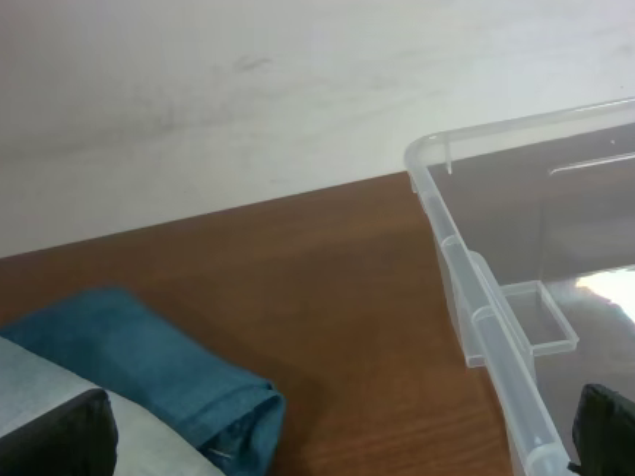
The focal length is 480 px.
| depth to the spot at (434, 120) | 60 cm |
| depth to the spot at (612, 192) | 33 cm |
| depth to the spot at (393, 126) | 60 cm |
